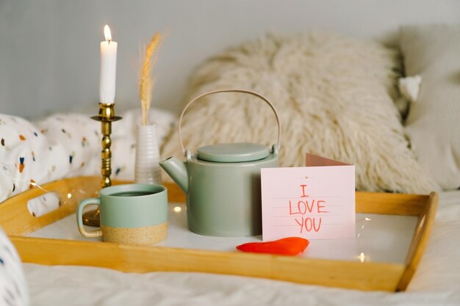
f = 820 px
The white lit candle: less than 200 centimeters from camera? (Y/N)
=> Y
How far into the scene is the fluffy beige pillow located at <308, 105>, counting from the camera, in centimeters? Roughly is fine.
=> 143
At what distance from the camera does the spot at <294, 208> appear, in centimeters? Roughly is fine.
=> 111
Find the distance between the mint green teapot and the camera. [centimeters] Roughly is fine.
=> 112
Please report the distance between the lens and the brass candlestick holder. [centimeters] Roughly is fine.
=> 121
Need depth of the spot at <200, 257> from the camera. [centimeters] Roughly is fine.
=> 98
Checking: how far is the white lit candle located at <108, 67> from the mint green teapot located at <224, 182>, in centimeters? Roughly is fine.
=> 24
